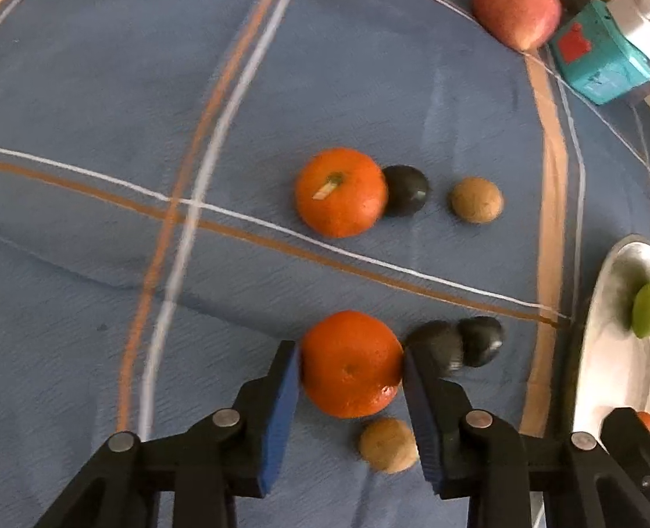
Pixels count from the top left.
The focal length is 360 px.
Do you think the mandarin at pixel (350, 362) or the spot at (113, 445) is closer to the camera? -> It looks like the spot at (113, 445) is nearer.
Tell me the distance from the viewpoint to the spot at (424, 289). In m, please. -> 0.164 m.
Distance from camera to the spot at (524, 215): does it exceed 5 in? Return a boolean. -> True
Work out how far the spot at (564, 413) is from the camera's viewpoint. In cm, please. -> 16.1 cm or so.
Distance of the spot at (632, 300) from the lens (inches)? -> It's roughly 8.8 in from the lens.
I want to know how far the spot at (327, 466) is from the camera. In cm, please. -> Its depth is about 13.5 cm.
